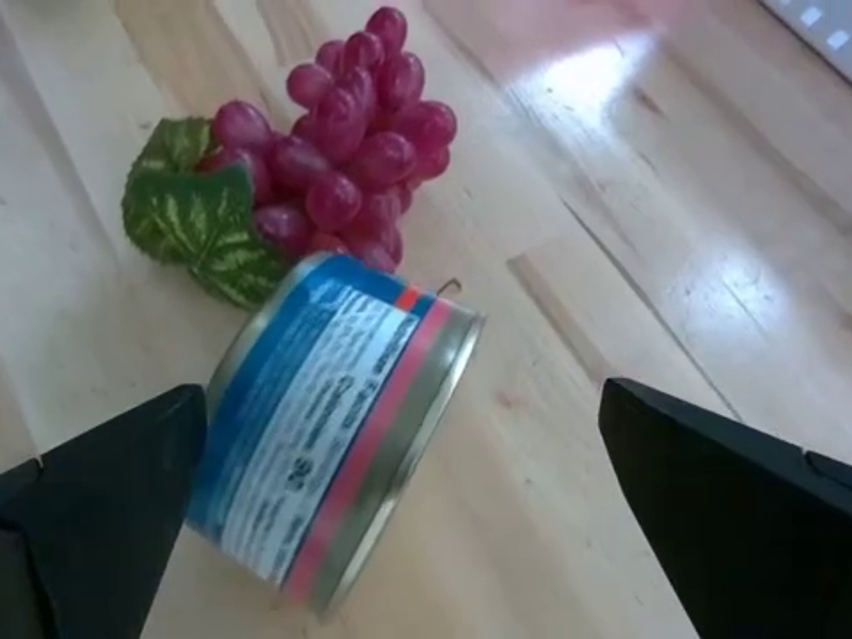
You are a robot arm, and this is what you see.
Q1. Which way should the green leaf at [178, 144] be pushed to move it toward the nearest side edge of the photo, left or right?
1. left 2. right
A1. 1

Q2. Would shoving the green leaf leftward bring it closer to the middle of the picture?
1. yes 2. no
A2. 2

